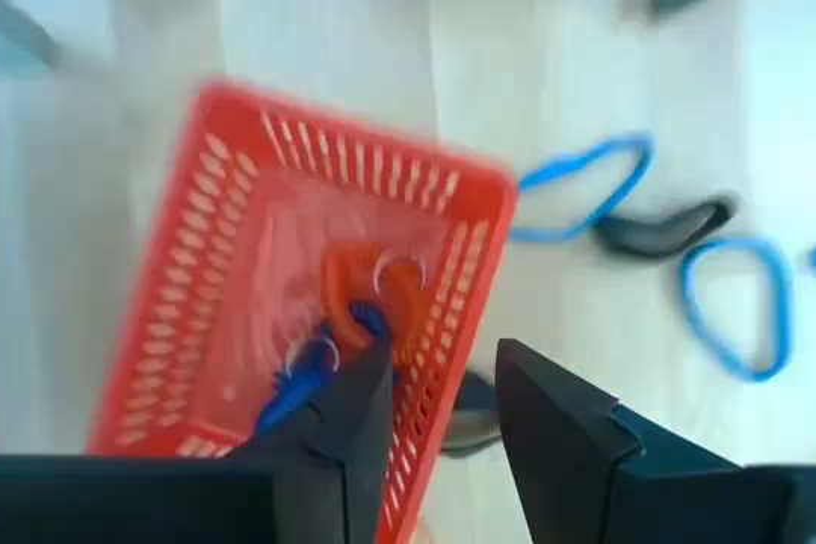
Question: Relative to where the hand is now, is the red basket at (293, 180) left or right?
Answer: I'm going with left.

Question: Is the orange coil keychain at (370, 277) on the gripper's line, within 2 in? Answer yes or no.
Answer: Yes

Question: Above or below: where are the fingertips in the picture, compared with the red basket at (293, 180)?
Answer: The fingertips appear below the red basket at (293, 180) in the picture.

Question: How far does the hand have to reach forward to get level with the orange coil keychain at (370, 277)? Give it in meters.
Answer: 0.102 m along the approach axis.

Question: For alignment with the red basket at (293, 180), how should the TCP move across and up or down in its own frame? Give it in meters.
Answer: Move 0.056 m left and 0.021 m up.

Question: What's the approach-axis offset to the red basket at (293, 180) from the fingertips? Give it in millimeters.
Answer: Roughly 122 mm.

